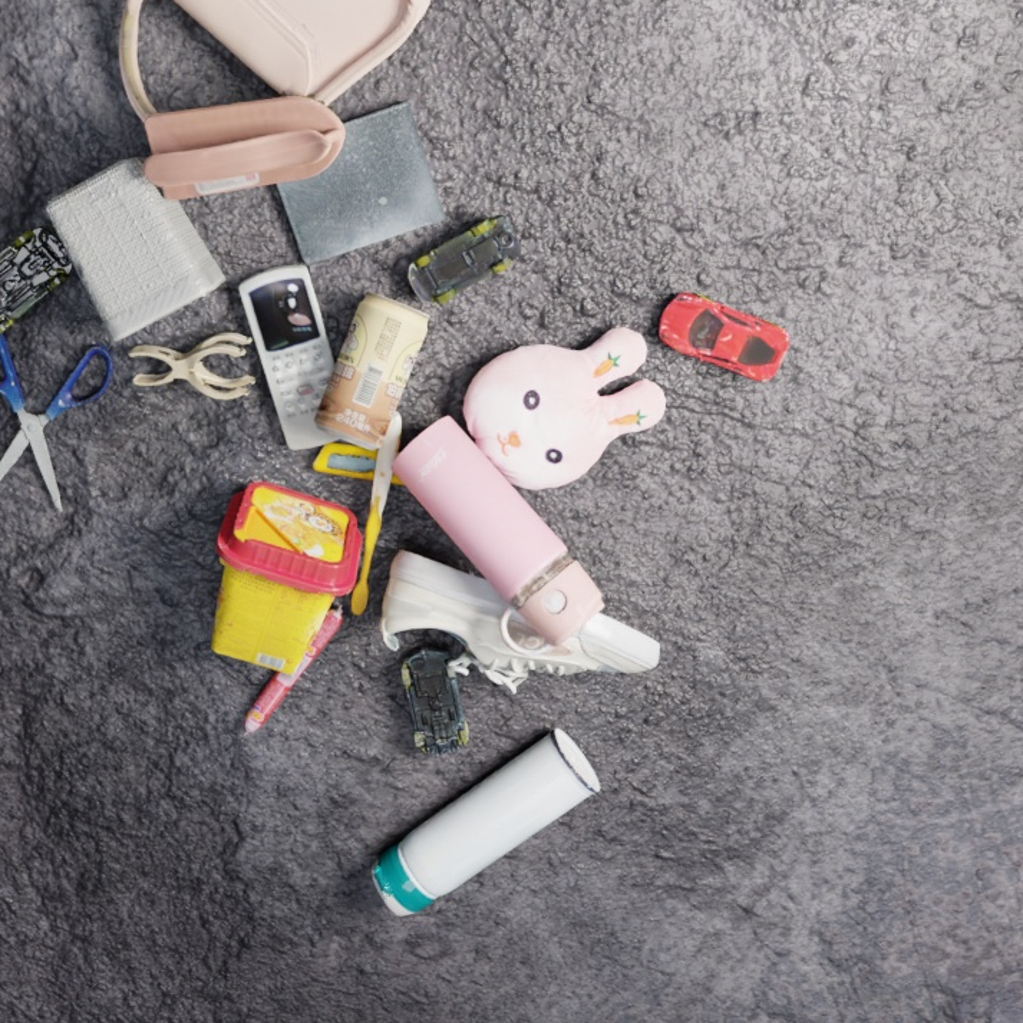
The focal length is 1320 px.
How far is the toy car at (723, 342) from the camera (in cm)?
106.3
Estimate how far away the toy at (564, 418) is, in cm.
107.2
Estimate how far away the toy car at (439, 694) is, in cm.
117.0
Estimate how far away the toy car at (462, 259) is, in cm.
104.0
